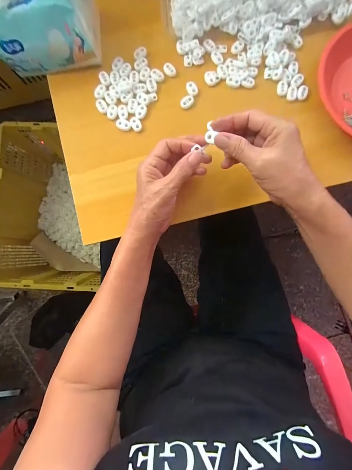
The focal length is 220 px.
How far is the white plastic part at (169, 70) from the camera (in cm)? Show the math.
Endpoints: (169, 62), (169, 77)
Physical size ≈ 2.2 cm
Size in the image = 77 - 62 = 15 px
Depth = focal length · physical size / size in the image = 220 · 2.2 / 15 = 32.3 cm
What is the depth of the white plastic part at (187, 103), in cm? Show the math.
Endpoints: (187, 95), (187, 109)
Physical size ≈ 2.2 cm
Size in the image = 109 - 95 = 14 px
Depth = focal length · physical size / size in the image = 220 · 2.2 / 14 = 34.6 cm
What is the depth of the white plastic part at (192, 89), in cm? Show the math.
Endpoints: (192, 81), (192, 95)
Physical size ≈ 2.2 cm
Size in the image = 95 - 81 = 14 px
Depth = focal length · physical size / size in the image = 220 · 2.2 / 14 = 34.6 cm
